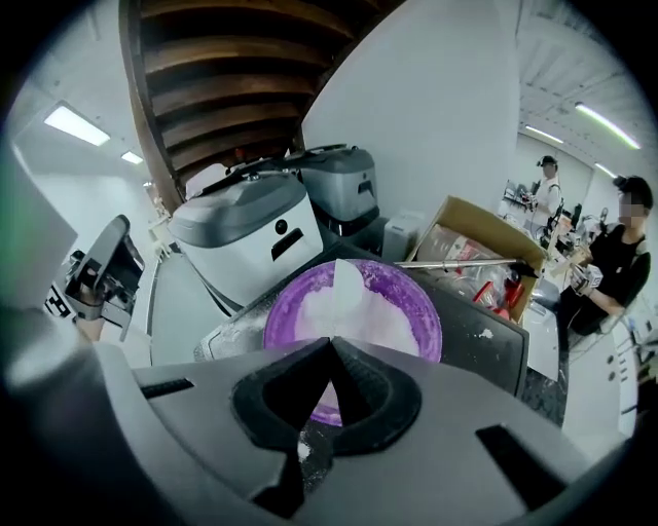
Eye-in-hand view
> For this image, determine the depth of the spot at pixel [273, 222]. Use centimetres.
approx. 48.1 centimetres
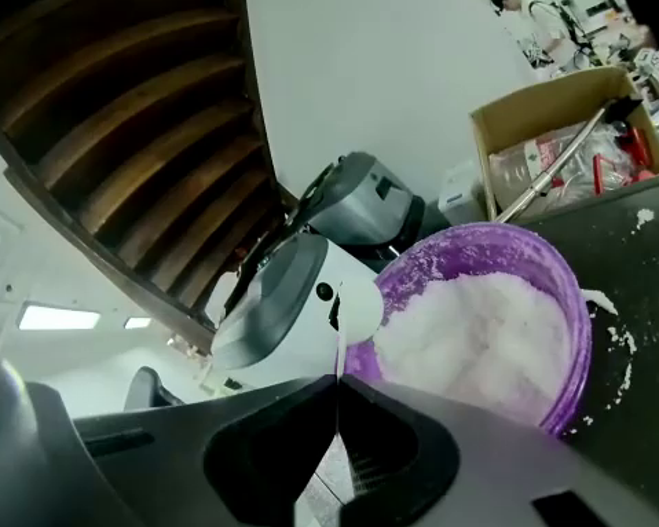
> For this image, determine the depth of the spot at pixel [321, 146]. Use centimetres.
approx. 134.7 centimetres
